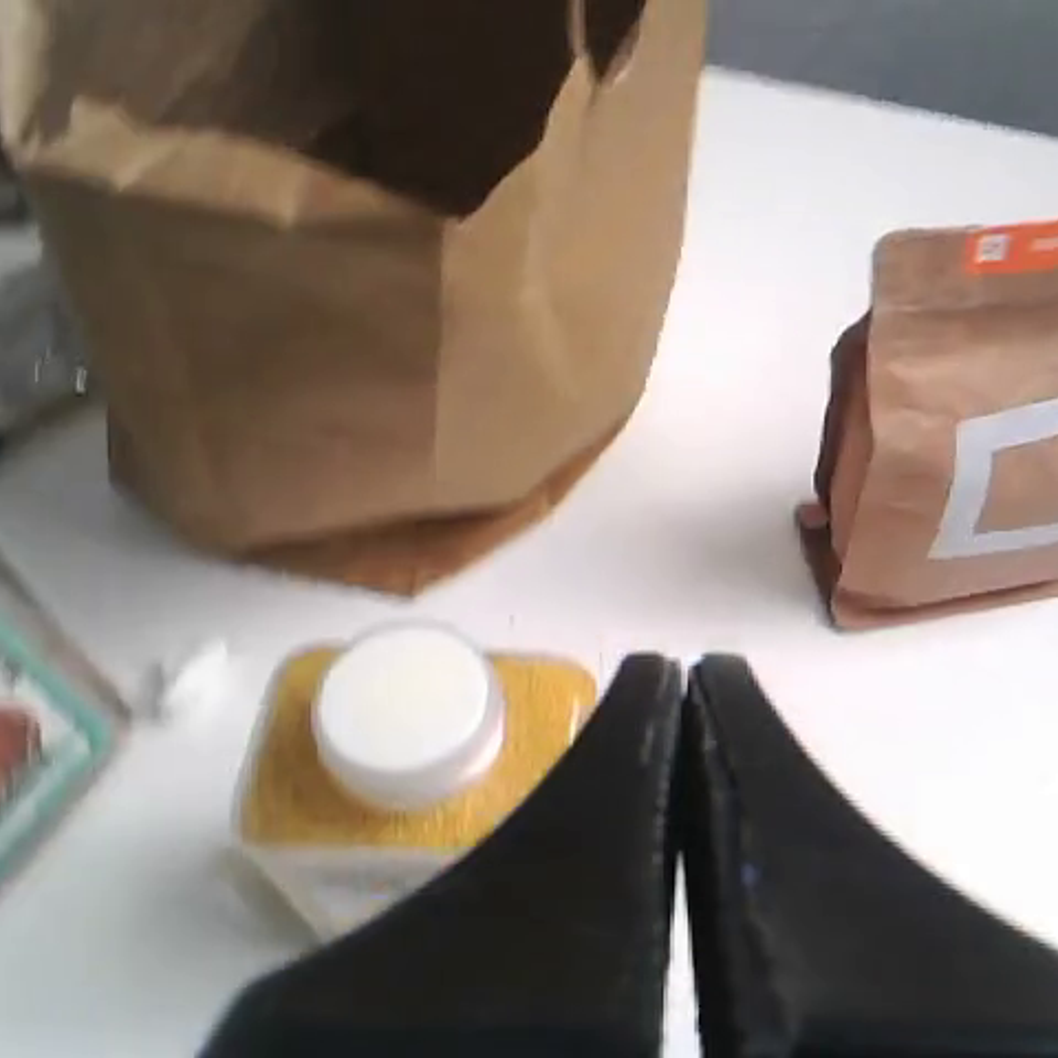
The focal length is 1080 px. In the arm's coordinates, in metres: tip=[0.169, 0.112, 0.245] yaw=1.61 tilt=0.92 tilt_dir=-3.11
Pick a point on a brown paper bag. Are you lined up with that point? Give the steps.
Brown paper bag: at (1019, 375)
Going straight down, the gripper lands at: (635, 1045)
Gap right in the picture ≈ 0.120 m
Gap up in the picture ≈ 0.188 m
Picture right, in the arm's axes = (cos(yaw), sin(yaw)) = (cos(1.61), sin(1.61)) = (-0.039, 0.999)
Picture up, in the arm's axes = (-sin(yaw), cos(yaw)) = (-0.999, -0.039)
Move = gap right * picture right + gap up * picture up = 0.120 * (-0.039, 0.999) + 0.188 * (-0.999, -0.039) = (-0.192, 0.113) m
Goal = tip + move = (0.169, 0.112) + (-0.192, 0.113) = (-0.023, 0.225) m
Length of the move = sqrt((-0.192)^2 + 0.113^2) = 0.223 m
Lined up (within 0.02 m)? 0.223 >= 0.02, so no
